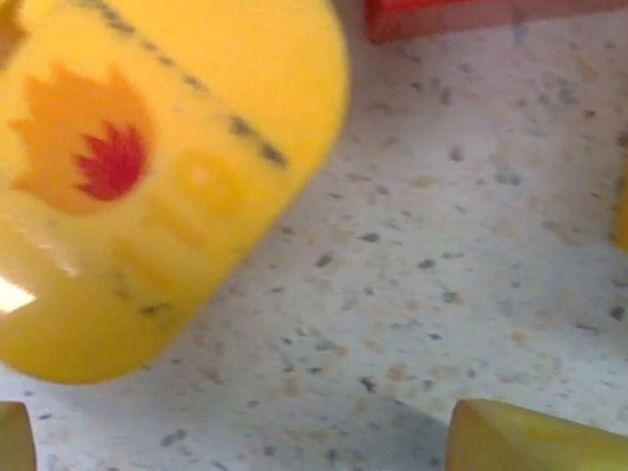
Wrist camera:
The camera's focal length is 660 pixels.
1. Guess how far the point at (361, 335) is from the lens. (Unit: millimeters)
roughly 112 mm
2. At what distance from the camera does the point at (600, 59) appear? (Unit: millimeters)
roughly 104 mm
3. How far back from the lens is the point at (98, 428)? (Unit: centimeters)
roughly 11.7 cm
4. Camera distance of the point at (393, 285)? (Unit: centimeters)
roughly 11.1 cm
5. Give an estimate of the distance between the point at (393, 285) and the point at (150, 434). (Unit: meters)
roughly 0.050 m
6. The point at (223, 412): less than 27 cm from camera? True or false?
true
